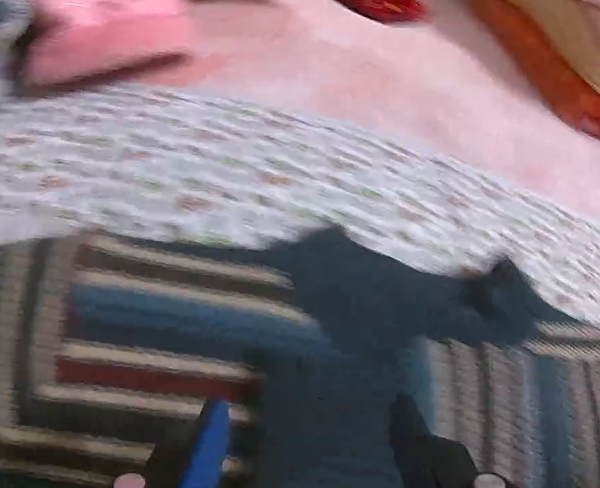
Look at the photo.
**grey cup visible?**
no

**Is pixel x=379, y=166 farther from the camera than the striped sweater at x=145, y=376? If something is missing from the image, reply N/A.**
yes

